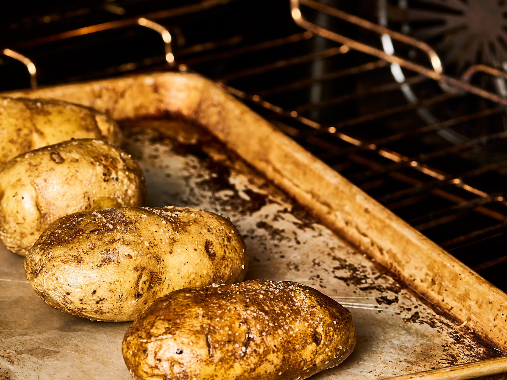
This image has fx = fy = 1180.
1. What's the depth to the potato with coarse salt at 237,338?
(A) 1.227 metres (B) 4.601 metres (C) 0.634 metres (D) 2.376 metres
(C) 0.634 metres
